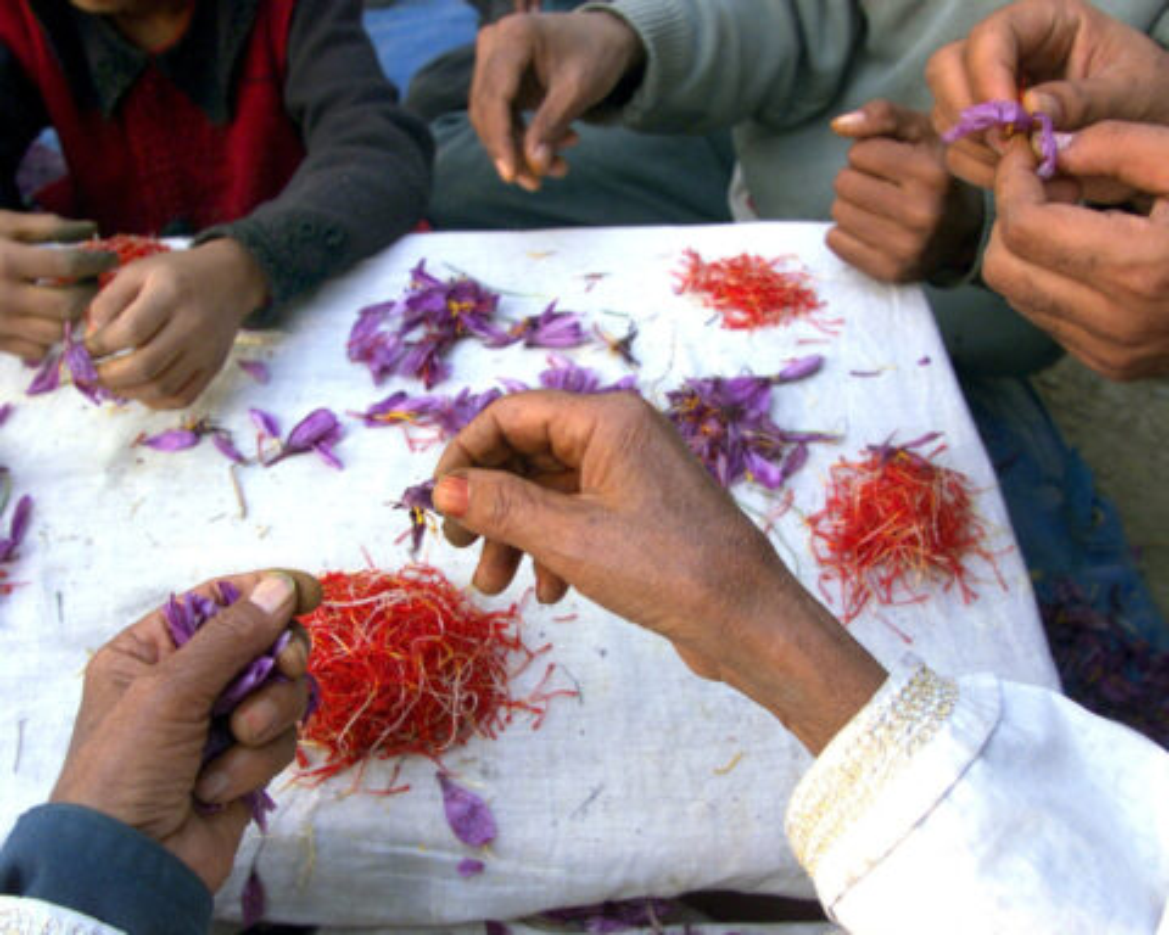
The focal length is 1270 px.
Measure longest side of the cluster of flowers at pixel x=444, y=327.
11.4 cm.
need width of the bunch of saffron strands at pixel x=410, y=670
9.0 cm.
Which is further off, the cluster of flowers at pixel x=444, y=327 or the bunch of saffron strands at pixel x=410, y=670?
The cluster of flowers.
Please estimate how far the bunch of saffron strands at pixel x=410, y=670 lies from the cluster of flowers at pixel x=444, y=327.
20.4 cm.
